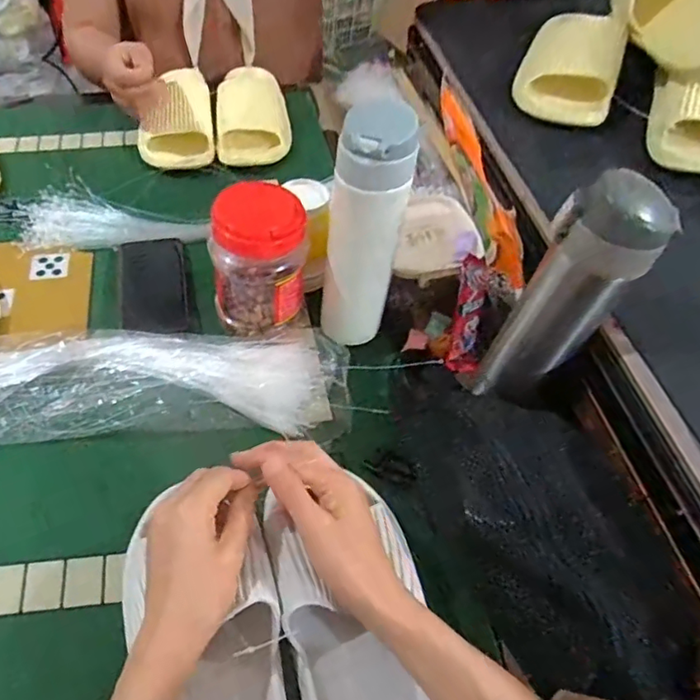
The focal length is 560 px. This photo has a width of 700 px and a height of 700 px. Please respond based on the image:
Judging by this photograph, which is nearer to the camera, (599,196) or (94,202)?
(599,196)

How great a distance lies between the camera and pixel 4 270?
2.047 feet

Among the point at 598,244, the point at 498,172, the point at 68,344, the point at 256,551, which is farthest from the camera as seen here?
the point at 498,172

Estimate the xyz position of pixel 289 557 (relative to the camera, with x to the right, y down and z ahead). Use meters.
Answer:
(-0.045, 0.150, 0.384)

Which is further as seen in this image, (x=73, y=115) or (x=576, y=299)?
(x=73, y=115)

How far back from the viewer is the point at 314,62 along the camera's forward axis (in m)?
1.012

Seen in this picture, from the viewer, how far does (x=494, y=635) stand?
16.58 inches

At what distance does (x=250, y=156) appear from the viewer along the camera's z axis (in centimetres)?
80.9

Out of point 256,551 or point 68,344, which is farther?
point 68,344

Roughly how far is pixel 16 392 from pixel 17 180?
405mm

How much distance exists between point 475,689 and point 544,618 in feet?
0.289

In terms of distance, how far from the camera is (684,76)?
693 mm

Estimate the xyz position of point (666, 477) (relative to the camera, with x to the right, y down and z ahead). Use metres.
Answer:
(0.226, 0.097, 0.443)

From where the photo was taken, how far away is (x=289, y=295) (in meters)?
0.561

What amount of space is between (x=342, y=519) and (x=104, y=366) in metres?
0.299

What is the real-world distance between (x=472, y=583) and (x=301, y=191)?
0.415 meters

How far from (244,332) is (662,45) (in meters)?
0.550

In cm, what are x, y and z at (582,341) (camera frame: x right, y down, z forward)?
(18.6, -0.3, 50.3)

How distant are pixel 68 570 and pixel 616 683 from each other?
15.75 inches

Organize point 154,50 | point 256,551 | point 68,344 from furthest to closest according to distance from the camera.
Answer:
point 154,50
point 68,344
point 256,551

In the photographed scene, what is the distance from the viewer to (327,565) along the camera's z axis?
356 mm

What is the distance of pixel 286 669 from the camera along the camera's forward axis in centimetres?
37.9

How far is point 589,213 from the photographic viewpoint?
1.382ft
